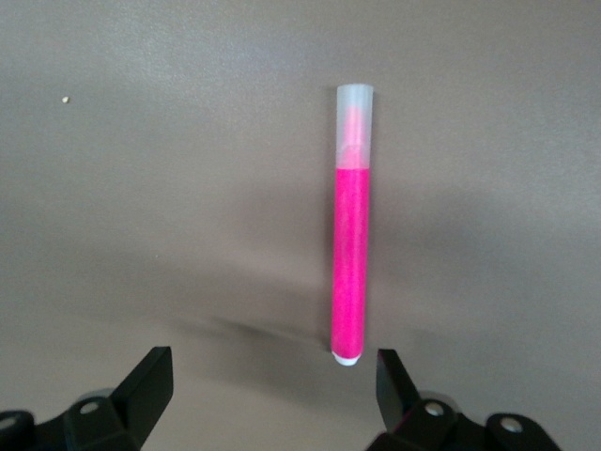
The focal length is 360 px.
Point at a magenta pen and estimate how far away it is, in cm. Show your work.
Location: (353, 127)
Edges: (347, 365), (355, 84)
Apparent span = sqrt((355 - 347)**2 + (365 - 84)**2) = 281 px
Physical span ~ 13.1 cm
Distance from the camera = focal length * physical span / apparent span = 360 * 13.1 / 281 = 16.8 cm
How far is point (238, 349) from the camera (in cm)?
19.4
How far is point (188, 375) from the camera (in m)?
0.199
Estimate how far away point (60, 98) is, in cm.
16.8
